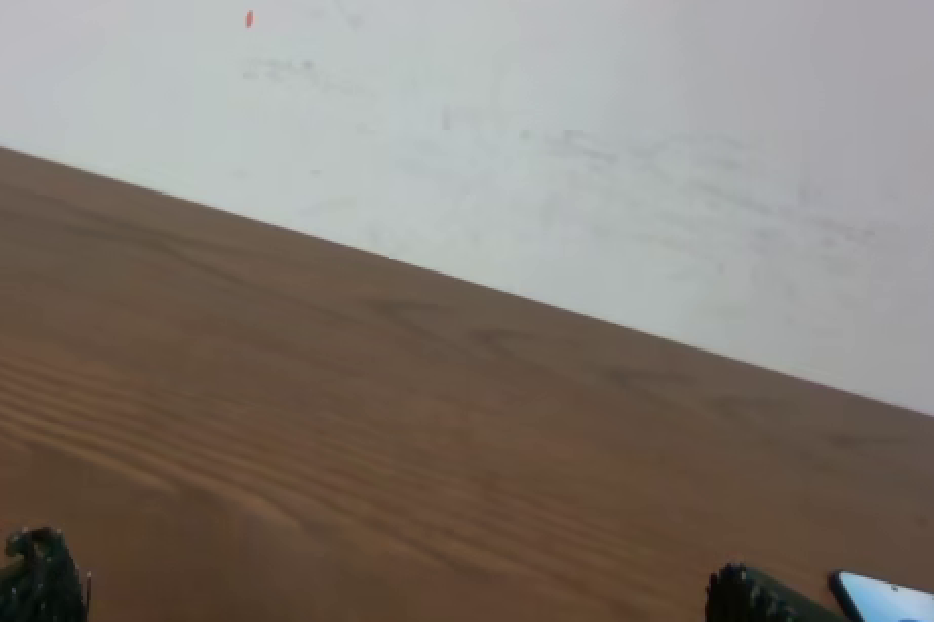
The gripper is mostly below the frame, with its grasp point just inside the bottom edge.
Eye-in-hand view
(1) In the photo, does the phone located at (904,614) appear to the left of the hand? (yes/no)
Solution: no
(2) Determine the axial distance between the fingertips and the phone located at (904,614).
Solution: 19.4 centimetres
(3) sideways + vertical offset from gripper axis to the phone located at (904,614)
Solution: 28.4 centimetres to the right and 21.1 centimetres down
